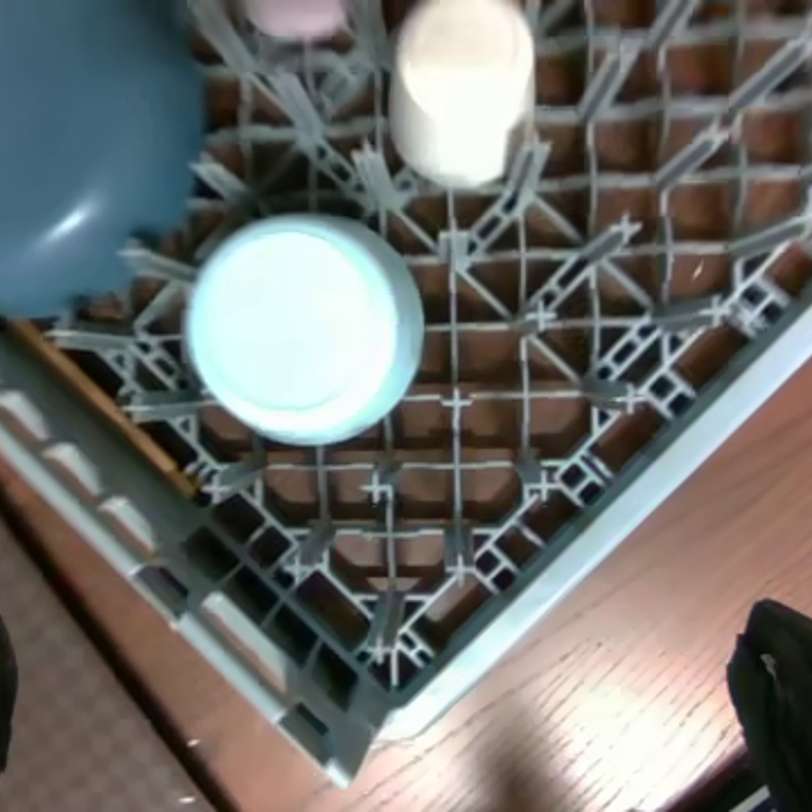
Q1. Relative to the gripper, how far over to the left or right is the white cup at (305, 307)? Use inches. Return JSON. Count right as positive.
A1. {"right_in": -1.1}

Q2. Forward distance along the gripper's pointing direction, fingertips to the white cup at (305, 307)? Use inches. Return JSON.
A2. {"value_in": 9.8}

